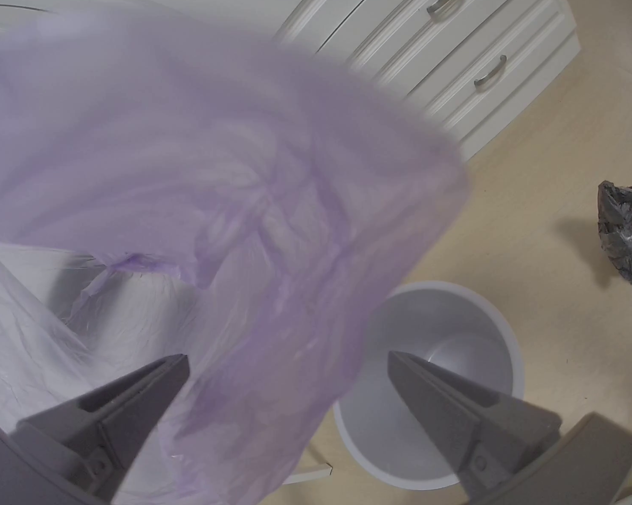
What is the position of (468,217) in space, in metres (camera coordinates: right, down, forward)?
(0.356, -0.078, 0.466)

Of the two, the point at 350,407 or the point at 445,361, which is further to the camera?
the point at 445,361

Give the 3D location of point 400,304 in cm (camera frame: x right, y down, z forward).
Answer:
(11.5, 7.0, 29.1)

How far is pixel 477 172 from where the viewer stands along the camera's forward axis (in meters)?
0.475

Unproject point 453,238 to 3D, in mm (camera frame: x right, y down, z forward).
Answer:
(321, -31, 481)

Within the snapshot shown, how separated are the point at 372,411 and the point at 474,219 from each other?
443mm

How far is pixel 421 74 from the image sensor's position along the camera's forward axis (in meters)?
0.337

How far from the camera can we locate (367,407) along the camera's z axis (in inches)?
11.35

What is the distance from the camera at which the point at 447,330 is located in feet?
1.157

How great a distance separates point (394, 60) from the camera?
0.318 metres

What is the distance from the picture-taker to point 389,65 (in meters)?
0.325

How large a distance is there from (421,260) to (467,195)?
19.6 centimetres

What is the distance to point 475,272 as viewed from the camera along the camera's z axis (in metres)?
0.414

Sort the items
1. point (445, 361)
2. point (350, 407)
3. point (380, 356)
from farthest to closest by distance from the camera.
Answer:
point (445, 361) → point (380, 356) → point (350, 407)

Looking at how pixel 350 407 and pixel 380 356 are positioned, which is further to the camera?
pixel 380 356

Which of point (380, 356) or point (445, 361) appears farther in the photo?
point (445, 361)

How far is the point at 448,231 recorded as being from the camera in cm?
49.7

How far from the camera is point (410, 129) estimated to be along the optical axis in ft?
1.392

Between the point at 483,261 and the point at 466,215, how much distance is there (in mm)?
122

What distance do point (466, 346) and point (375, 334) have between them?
20.3cm

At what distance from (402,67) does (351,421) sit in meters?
0.579

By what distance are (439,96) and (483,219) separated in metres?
0.276

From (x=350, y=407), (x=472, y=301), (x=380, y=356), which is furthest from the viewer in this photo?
(x=380, y=356)
